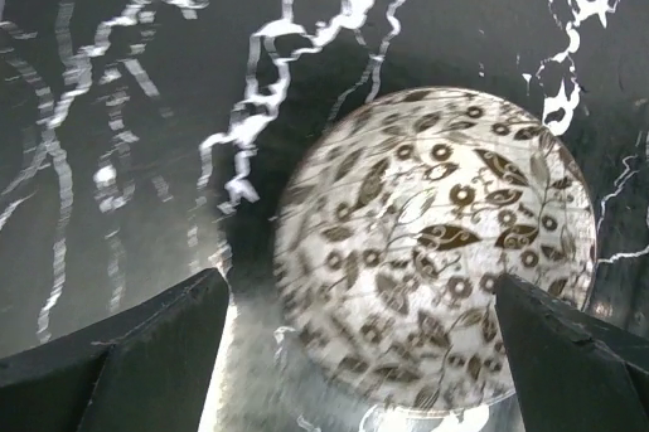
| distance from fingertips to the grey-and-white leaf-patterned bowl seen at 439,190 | 8.1cm |
